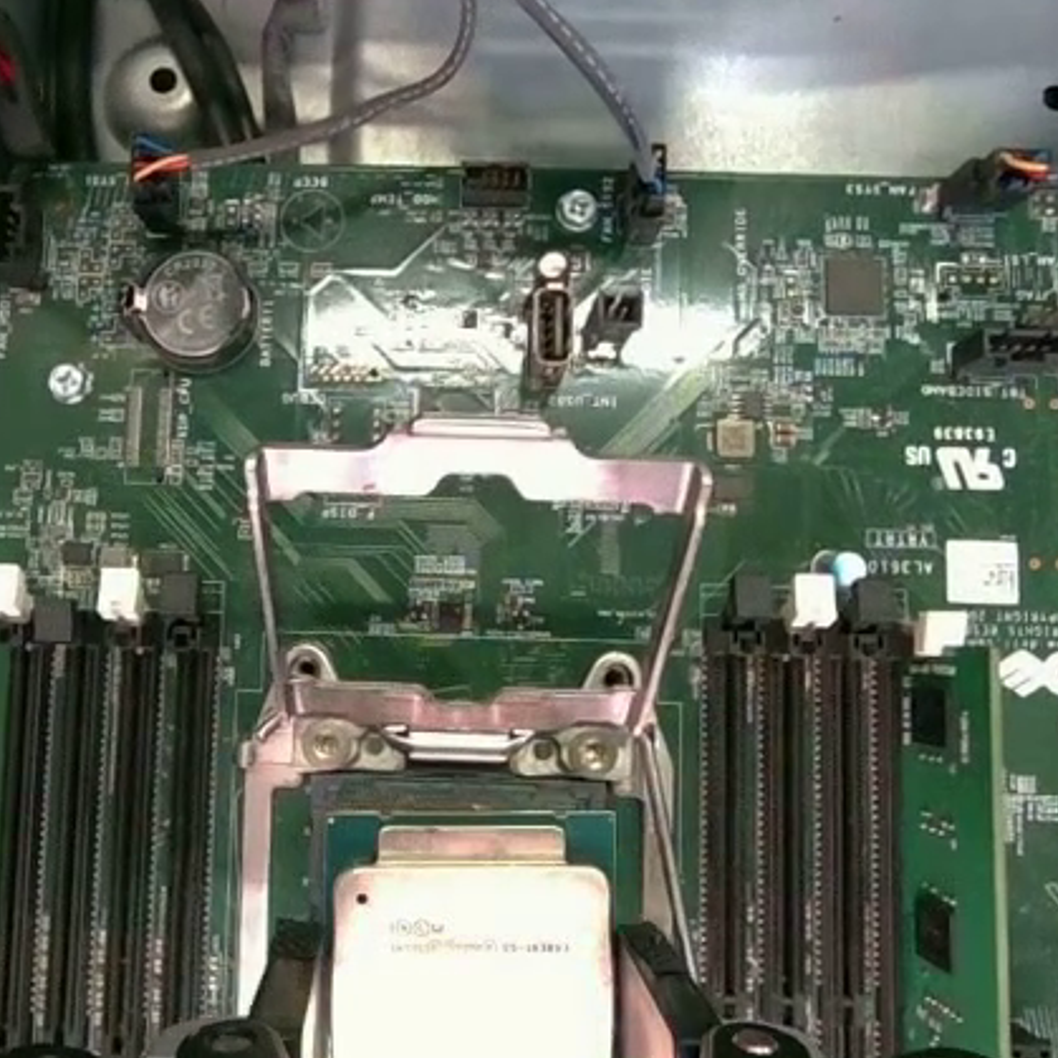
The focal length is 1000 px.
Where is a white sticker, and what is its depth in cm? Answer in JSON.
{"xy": [983, 566], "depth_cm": 18.0}
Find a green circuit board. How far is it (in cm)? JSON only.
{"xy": [809, 304], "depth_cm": 18.6}
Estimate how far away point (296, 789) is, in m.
0.178
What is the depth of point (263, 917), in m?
0.176
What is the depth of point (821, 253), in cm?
18.7
